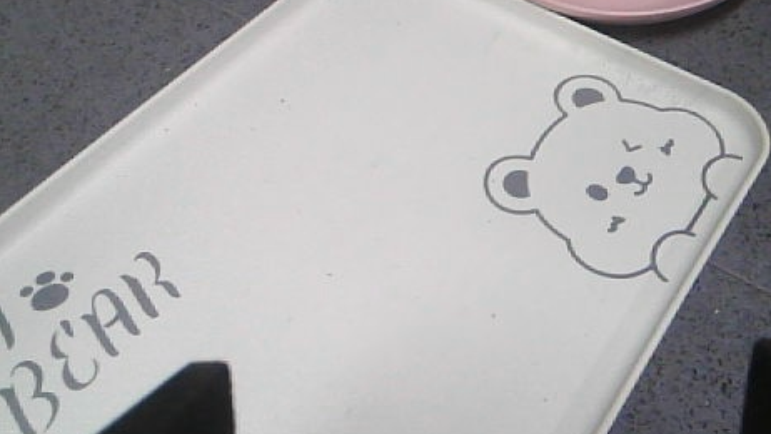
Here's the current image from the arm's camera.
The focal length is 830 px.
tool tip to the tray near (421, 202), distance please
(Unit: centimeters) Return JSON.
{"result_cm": 27.1}

